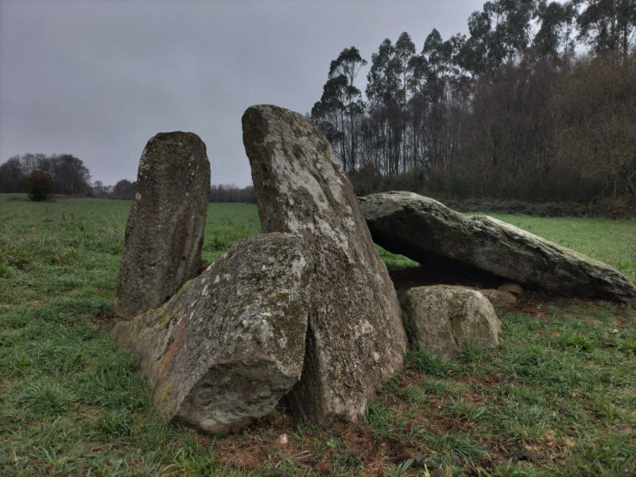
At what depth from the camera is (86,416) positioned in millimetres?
3572

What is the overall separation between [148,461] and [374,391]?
89.2 inches

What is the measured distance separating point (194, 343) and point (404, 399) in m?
2.32

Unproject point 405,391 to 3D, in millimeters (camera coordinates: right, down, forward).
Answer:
(977, 1702, 4320)

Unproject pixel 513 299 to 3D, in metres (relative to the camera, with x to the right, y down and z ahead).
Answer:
(3.60, 1.12, 7.14)

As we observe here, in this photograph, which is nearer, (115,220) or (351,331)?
(351,331)

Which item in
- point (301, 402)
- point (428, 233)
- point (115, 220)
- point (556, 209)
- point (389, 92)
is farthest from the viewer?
point (389, 92)

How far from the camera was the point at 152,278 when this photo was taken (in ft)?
21.3

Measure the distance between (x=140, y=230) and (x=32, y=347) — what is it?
2.26 meters

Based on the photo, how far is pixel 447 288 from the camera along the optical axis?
5922mm

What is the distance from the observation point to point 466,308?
5512 millimetres

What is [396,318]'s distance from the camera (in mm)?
5359

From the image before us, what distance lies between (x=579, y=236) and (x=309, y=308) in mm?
16774

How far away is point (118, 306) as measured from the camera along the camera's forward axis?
645 centimetres

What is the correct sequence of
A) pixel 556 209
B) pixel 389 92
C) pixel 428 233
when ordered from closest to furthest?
pixel 428 233
pixel 556 209
pixel 389 92

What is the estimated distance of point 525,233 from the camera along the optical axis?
24.1 feet

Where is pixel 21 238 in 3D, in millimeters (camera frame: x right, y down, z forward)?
(-7737, -10, 10125)

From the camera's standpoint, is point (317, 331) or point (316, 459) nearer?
point (316, 459)

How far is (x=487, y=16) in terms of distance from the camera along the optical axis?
1839 inches

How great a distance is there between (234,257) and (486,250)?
519 centimetres

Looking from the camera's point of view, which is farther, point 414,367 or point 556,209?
point 556,209

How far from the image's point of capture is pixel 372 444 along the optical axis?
3.47 m

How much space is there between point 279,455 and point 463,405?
1.97m
